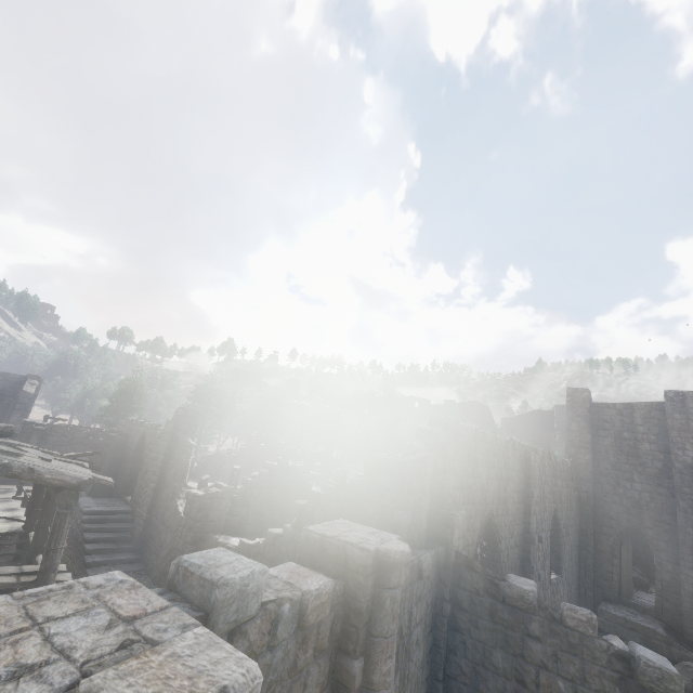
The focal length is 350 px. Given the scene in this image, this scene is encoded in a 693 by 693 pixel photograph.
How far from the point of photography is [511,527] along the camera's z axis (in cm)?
1362

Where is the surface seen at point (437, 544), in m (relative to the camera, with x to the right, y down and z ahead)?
(2.41, 5.21, 9.14)

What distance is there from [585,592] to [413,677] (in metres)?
19.2

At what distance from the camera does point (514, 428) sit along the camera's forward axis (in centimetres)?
5488

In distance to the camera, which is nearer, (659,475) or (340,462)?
(659,475)

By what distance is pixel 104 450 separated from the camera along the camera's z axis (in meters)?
23.5

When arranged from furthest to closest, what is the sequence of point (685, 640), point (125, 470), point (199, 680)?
point (125, 470) → point (685, 640) → point (199, 680)

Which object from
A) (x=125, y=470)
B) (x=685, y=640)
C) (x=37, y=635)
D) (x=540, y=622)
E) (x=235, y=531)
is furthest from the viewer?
(x=125, y=470)

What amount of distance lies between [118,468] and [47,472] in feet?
55.7

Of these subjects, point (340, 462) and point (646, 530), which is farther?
point (340, 462)

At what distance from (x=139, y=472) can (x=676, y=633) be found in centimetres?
2997

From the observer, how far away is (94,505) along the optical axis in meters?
19.8

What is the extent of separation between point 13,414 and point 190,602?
107 ft

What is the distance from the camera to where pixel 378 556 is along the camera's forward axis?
5383 millimetres

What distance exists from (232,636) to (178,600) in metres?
0.64

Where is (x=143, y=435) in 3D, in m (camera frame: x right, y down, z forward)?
(-13.17, 5.80, 22.48)

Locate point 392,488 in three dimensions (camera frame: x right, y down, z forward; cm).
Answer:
(111, 344, 836)

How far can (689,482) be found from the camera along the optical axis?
61.4 feet

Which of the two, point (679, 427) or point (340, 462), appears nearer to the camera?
point (679, 427)

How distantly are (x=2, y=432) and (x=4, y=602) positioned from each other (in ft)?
43.2

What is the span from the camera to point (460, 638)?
8.50 m

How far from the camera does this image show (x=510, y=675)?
7.83 m

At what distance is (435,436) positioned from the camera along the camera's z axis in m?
10.1
